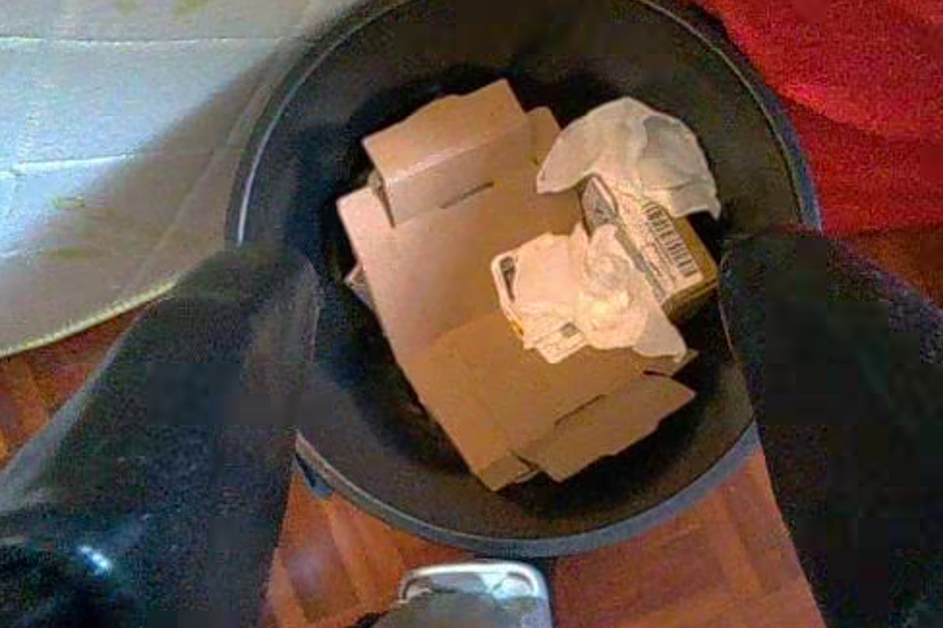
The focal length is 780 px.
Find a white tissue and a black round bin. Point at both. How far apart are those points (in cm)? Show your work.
White tissue: at (648, 157), depth ≈ 48.3 cm
Black round bin: at (576, 41), depth ≈ 45.2 cm
Offset across the image ≈ 7.7 cm
Depth offset = 48.3 − 45.2 = 3.1 cm
Distance = √(offset across the image² + depth offset²) = √(7.7² + 3.1²) = 8.3 cm
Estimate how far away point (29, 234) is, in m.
0.467
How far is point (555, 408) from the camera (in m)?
0.519
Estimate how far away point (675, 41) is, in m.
0.411
